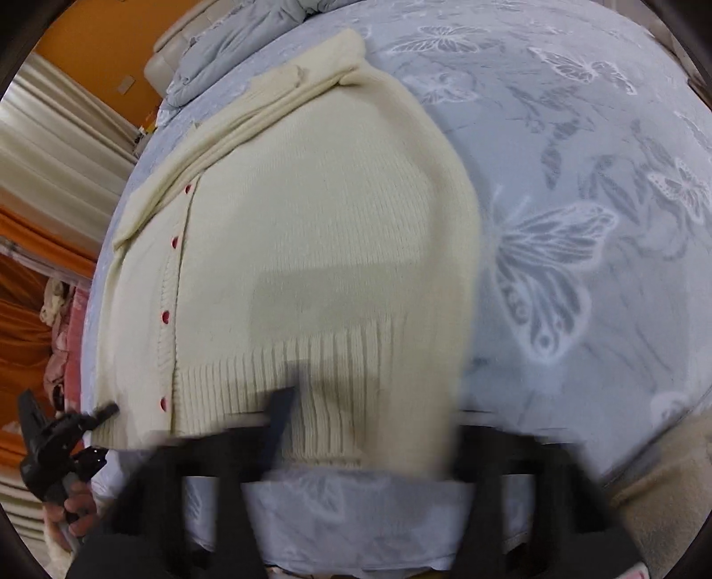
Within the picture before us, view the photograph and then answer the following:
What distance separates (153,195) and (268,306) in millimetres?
304

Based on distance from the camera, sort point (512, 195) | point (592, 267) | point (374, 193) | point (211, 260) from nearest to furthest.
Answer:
point (592, 267)
point (512, 195)
point (374, 193)
point (211, 260)

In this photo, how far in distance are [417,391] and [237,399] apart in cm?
10.7

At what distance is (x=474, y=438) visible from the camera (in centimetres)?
7.1

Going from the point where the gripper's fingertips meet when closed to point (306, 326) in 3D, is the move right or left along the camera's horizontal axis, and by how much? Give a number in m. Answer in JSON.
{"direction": "left", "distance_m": 0.028}

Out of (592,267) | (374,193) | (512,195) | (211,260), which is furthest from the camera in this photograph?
(211,260)

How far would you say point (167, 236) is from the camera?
24.8 centimetres

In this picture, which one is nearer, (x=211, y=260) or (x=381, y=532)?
(x=381, y=532)

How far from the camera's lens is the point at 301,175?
0.181 meters

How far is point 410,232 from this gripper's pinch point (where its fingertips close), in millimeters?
74

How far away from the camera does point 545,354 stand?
96mm

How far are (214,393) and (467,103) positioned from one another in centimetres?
27.1

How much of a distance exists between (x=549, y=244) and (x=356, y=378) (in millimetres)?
113

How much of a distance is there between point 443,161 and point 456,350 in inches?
3.92

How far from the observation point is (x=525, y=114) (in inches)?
5.24

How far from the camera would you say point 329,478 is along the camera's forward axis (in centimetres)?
11.9

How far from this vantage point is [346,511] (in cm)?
11.0

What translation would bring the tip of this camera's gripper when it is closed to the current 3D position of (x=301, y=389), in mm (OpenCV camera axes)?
(-30, 9, 1)

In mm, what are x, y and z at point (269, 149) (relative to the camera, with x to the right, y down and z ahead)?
(-81, -136, 215)

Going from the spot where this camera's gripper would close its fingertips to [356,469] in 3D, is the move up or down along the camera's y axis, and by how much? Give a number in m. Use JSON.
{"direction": "down", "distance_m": 0.046}

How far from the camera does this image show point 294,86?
0.233 m

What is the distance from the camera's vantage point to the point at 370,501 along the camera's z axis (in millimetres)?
108

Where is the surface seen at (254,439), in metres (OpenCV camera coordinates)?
(-0.033, 0.044, 0.074)

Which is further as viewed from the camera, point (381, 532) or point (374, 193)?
point (374, 193)

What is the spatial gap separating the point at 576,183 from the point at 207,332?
0.826 ft

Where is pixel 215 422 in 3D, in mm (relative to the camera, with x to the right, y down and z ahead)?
(-92, 79, 147)

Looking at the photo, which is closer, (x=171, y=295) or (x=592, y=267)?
(x=592, y=267)
